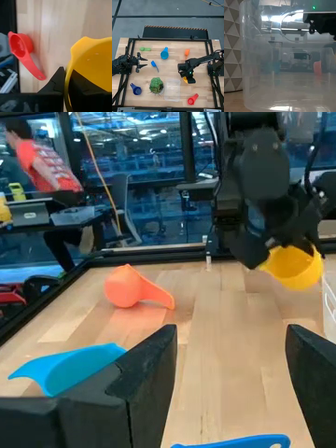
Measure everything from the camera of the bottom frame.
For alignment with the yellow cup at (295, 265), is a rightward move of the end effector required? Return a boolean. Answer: True
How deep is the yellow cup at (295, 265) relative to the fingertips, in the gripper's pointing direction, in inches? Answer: 14.4 in.
